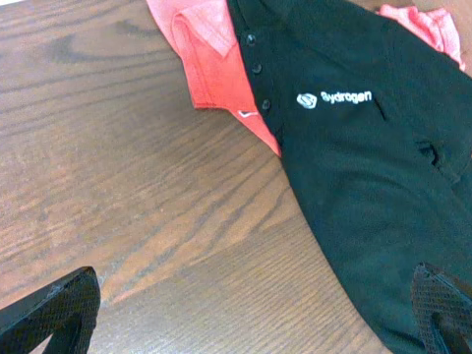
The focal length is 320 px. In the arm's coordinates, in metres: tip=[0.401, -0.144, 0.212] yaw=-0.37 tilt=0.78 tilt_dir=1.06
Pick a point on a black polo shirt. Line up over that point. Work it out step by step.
Black polo shirt: pixel (378, 114)
Spot straight below the gripper: (218, 290)
Error right in the picture ≈ 0.169 m
Error up in the picture ≈ 0.187 m
Picture right, in the arm's axes = (cos(yaw), sin(yaw)) = (cos(-0.37), sin(-0.37)) = (0.932, -0.362)
Picture up, in the arm's axes = (-sin(yaw), cos(yaw)) = (0.362, 0.932)
Move = error right * picture right + error up * picture up = 0.169 * (0.932, -0.362) + 0.187 * (0.362, 0.932) = (0.225, 0.113) m
Target = tip + move = (0.401, -0.144) + (0.225, 0.113) = (0.626, -0.031) m
Length of the move = sqrt(0.225^2 + 0.113^2) = 0.252 m
Lined up before moving (within 0.02 m)? 0.252 >= 0.02, so no
